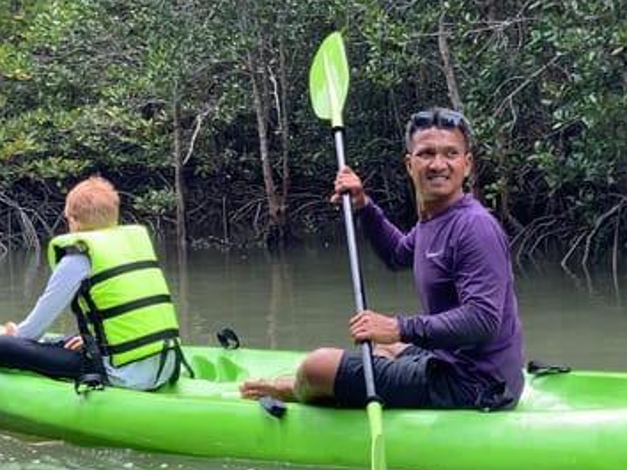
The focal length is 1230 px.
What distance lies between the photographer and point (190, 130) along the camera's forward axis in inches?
496

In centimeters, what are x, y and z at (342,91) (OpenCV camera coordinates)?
(12, -59, 505)

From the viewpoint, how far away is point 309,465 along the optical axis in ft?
12.9

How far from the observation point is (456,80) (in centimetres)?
858

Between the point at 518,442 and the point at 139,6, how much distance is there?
8.42 m

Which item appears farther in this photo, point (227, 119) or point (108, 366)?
point (227, 119)

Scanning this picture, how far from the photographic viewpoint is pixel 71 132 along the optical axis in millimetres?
12348

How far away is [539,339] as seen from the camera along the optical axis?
20.0 feet

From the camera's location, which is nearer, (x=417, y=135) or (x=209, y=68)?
(x=417, y=135)

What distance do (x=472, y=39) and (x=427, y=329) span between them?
17.5 feet

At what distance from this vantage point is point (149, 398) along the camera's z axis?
168 inches

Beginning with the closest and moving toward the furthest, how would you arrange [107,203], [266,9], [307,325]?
1. [107,203]
2. [307,325]
3. [266,9]

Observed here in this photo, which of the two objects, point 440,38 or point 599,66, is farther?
point 440,38

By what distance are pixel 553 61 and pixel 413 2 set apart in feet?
3.55

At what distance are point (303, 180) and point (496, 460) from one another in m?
9.62

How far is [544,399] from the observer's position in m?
4.14

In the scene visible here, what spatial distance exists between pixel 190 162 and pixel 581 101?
21.6 feet

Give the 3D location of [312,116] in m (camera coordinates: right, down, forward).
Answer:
(-0.01, -1.16, 12.03)

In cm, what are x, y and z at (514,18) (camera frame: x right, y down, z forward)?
(129, -138, 777)

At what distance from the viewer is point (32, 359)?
4657mm

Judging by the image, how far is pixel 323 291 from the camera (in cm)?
846

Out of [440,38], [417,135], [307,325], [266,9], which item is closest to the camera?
[417,135]

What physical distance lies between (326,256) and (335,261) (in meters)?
0.49
